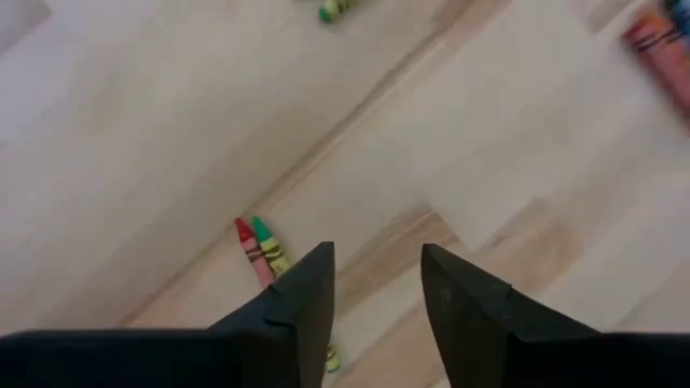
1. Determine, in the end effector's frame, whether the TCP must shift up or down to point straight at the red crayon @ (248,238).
Down.
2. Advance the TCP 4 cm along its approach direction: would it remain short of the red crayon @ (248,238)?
Yes.
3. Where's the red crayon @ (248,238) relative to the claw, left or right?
Left.
